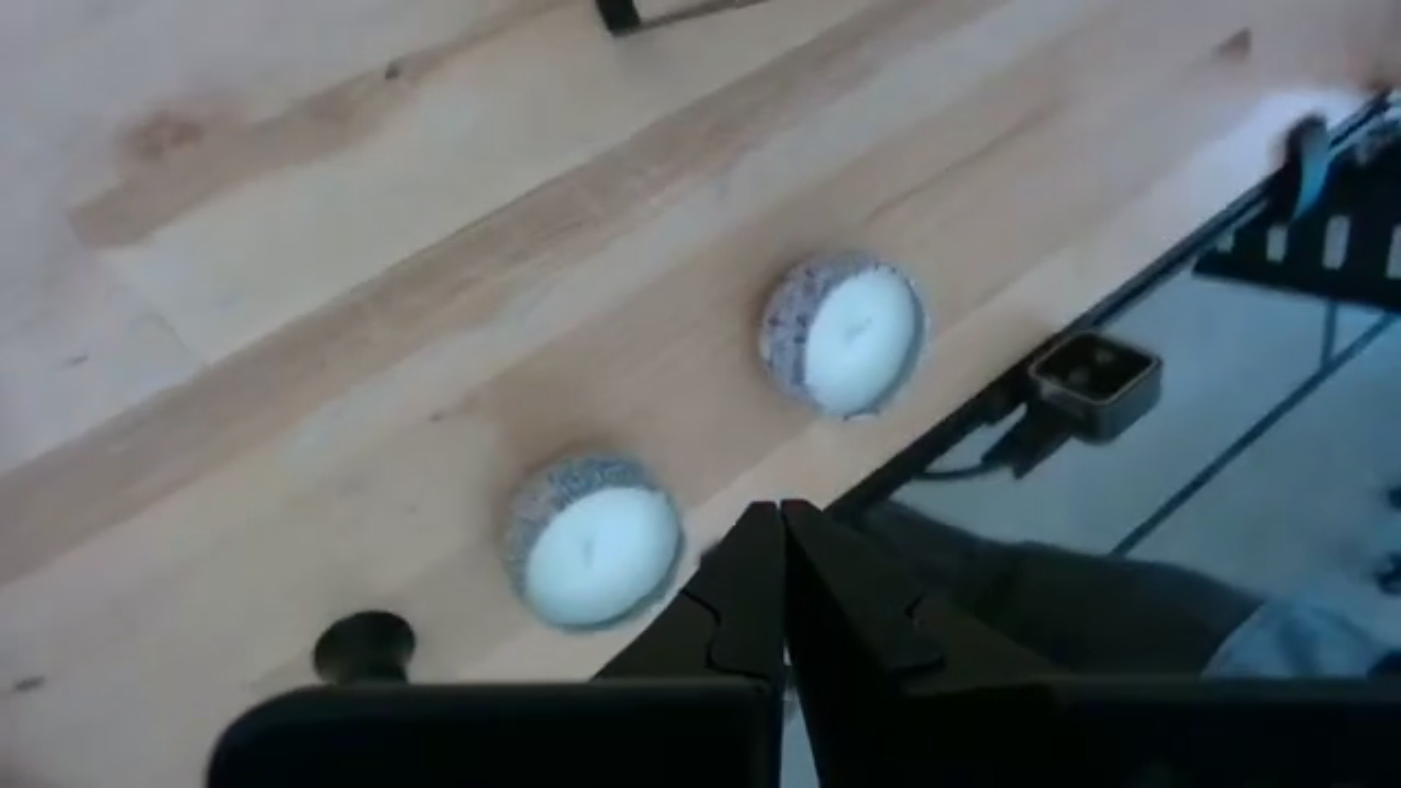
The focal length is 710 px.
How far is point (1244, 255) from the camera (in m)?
0.661
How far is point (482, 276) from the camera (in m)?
0.221
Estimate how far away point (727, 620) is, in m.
0.067
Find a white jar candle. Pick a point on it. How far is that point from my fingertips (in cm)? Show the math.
Where the fingertips would meet: at (771, 525), depth: about 11.0 cm
White jar candle: at (843, 316), depth: about 25.5 cm
Forward = object depth - fingertip depth = 25.5 - 11.0 = 14.5 cm
Right of the fingertips: about 3.9 cm
Down from the fingertips: about -5.0 cm
Straight-line distance = sqrt(forward^2 + right^2 + down^2) = sqrt(14.5^2 + 3.9^2 + (-5.0)^2) = 15.8 cm
